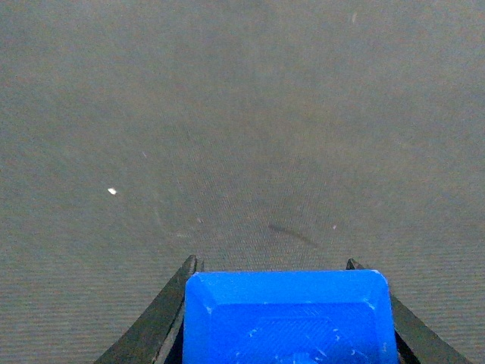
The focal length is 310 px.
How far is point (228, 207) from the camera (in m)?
0.214
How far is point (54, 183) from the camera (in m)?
0.216
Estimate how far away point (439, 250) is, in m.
0.207
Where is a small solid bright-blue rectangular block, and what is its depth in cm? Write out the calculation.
Position in the image: (248, 318)
Edges: (185, 316), (392, 316)
Size in pixels = 392 - 185 = 207 px
True size: about 4.4 cm
Distance from the camera = focal length * true size / size in pixels = 310 * 4.4 / 207 = 6.6 cm
